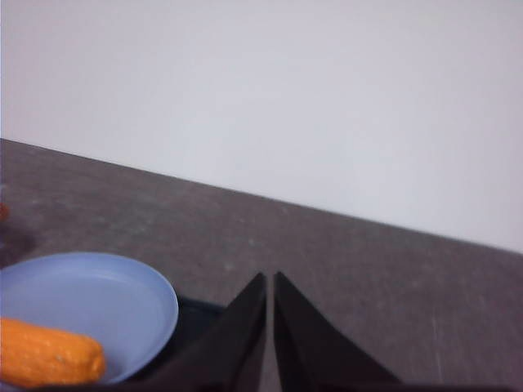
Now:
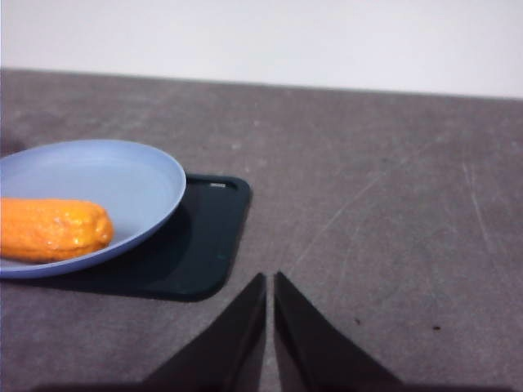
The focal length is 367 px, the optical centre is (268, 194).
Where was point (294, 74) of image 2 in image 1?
[292, 193]
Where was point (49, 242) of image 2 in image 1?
[48, 377]
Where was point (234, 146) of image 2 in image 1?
[227, 266]
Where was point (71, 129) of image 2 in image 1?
[80, 227]
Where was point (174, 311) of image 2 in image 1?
out of view
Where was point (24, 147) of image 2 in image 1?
[35, 244]
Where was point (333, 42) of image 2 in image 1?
[330, 172]
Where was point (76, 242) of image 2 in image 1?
[71, 380]
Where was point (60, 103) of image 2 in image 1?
[74, 195]
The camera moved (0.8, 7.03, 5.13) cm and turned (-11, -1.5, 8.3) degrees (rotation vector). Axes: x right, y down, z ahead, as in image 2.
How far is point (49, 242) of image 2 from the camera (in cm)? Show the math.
Same point in image 1: (48, 377)
Lens distortion: small
With the camera's turn undone = (48, 377) rotated by (11, 1.5, -8.3) degrees = (98, 320)
Parallax in y = 320 − 242 = 78 px
Pixels from centre = 320 − 194 = 126 px
Depth = (focal length × move down − pixels from centre × move ahead) ÷ parallax = (367 × 7.03 − 126 × 5.13) ÷ 78 = (2580.01 − 646.38) ÷ 78 = 1933.63 ÷ 78 = 24.8 cm
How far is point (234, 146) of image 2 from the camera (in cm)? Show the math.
Same point in image 1: (227, 266)
Lens distortion: small
With the camera's turn undone = (227, 266) rotated by (11, 1.5, -8.3) degrees = (243, 199)
Parallax in y = 199 − 146 = 53 px
Pixels from centre = 199 − 194 = 5 px
Depth = (focal length × move down − pixels from centre × move ahead) ÷ parallax = (367 × 7.03 − 5 × 5.13) ÷ 53 = (2580.01 − 25.65) ÷ 53 = 2554.36 ÷ 53 = 48.2 cm
